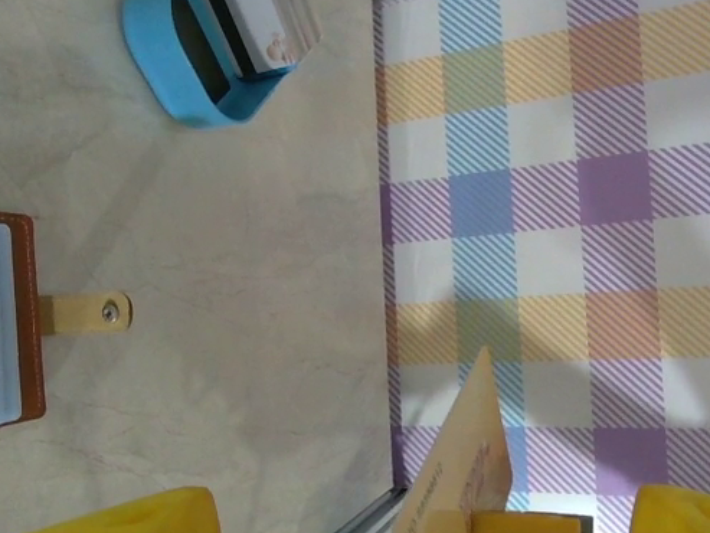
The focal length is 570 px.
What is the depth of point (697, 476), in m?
0.70
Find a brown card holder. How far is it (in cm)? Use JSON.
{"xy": [19, 225], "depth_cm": 28.2}
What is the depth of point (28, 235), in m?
0.29
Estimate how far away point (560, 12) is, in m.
0.76
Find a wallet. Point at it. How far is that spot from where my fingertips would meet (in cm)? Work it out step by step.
Where the fingertips would meet: pixel (421, 514), depth ≈ 9.3 cm
Wallet: pixel (3, 370), depth ≈ 26.7 cm
Forward = object depth - fingertip depth = 26.7 - 9.3 = 17.4 cm
Right of the fingertips ≈ -19.8 cm
Down from the fingertips ≈ -0.1 cm
Total distance = √(forward² + right² + down²) = √(17.4² + (-19.8)² + (-0.1)²) = 26.4 cm
